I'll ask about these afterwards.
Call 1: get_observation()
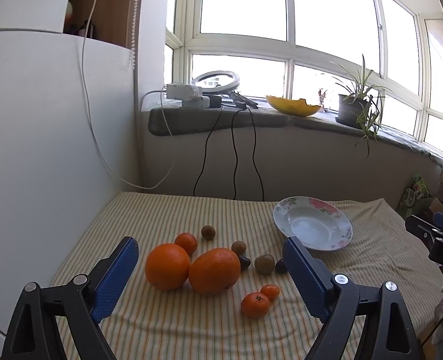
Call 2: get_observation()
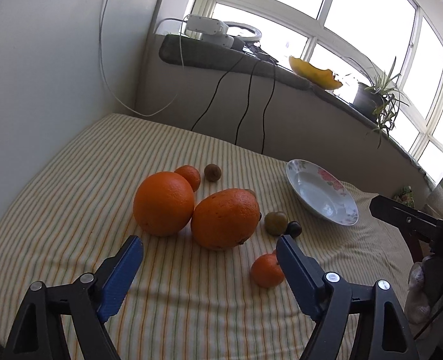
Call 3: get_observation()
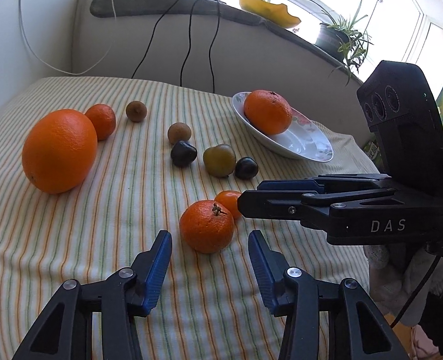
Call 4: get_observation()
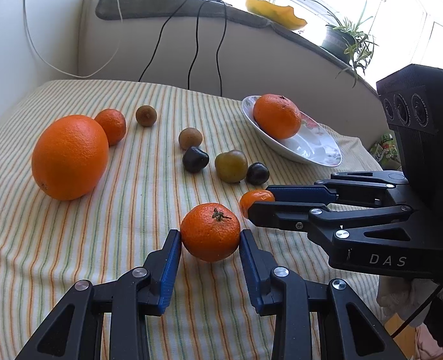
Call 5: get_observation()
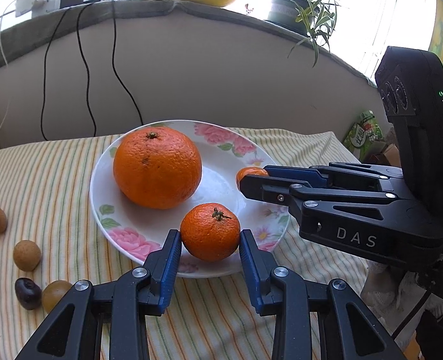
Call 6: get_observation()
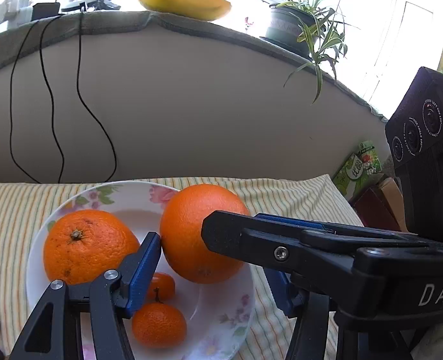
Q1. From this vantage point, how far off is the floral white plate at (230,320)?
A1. I'd say 4.6 in.

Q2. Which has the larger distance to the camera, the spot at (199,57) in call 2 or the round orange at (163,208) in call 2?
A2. the spot at (199,57) in call 2

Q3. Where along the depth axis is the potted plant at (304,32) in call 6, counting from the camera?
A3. Approximately 9.1 in.

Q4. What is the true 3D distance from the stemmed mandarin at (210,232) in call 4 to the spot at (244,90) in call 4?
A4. Straight line: 19.8 in.

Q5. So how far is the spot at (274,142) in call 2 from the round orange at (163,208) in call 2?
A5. It comes to 19.5 in.

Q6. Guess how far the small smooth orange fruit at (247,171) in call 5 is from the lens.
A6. Roughly 6.0 in.

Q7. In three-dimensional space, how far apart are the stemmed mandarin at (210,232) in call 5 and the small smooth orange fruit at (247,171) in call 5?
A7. Straight line: 2.6 in.

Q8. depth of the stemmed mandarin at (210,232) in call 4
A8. Looks like 4.1 in.

